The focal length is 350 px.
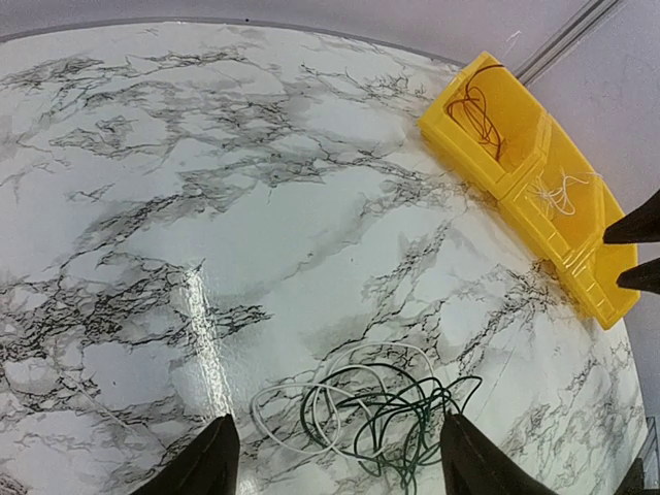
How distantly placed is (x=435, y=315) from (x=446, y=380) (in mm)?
55

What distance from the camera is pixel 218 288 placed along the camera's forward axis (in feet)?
0.715

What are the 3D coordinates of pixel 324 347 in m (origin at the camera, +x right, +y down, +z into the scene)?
(-0.008, 0.063, 0.233)

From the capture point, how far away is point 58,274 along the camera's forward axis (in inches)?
6.88

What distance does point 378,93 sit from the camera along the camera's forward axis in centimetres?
36.4

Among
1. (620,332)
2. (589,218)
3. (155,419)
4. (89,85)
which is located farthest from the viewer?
(620,332)

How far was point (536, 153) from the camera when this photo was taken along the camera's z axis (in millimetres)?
313

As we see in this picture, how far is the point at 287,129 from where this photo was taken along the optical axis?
0.290 metres

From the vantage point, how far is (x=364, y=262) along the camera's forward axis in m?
0.271

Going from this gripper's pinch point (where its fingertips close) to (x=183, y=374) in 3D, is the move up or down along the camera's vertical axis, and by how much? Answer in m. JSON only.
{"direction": "down", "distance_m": 0.020}

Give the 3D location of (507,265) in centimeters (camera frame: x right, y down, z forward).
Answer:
(18.4, 1.2, 34.4)

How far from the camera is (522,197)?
0.329 m

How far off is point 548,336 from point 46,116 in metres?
0.534

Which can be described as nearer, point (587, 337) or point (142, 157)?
point (142, 157)

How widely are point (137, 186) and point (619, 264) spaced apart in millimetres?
581

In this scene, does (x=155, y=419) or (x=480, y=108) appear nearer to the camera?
(x=155, y=419)

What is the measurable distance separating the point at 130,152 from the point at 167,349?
148mm

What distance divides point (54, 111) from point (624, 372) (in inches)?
30.36

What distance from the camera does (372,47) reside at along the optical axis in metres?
0.401

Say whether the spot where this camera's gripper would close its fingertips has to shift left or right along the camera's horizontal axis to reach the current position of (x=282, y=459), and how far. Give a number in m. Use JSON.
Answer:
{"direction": "left", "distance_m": 0.035}

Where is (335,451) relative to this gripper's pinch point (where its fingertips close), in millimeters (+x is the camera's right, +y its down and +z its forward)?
(-2, 77, 114)

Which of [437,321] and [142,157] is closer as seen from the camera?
[142,157]

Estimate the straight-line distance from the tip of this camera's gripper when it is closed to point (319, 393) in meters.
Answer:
0.132

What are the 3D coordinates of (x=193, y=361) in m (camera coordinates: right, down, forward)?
(-0.088, 0.065, 0.195)

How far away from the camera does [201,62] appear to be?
11.10 inches

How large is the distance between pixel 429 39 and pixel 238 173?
0.410m

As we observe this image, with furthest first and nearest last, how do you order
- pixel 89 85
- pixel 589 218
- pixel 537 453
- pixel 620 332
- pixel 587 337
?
pixel 620 332
pixel 587 337
pixel 589 218
pixel 537 453
pixel 89 85
